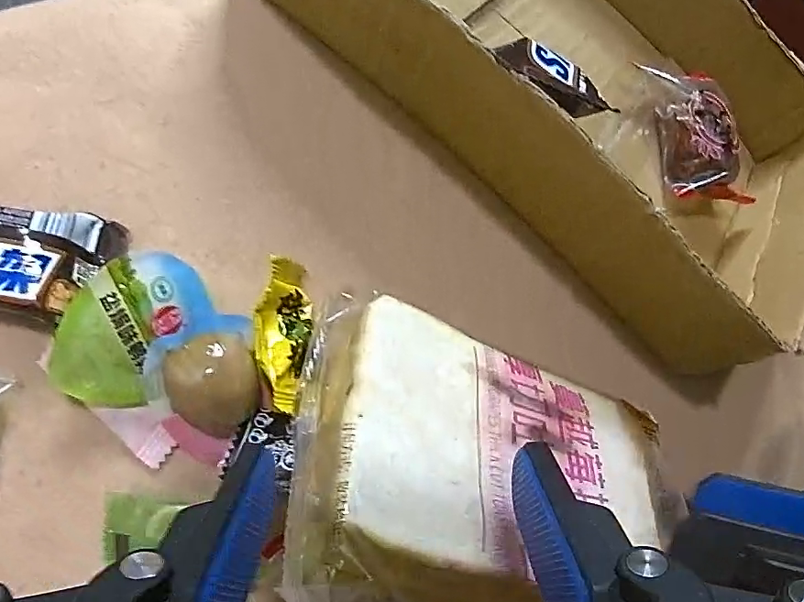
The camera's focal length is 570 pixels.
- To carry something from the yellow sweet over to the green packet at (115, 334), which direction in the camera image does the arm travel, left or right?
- Left.
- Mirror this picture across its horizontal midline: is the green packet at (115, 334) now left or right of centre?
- Left.
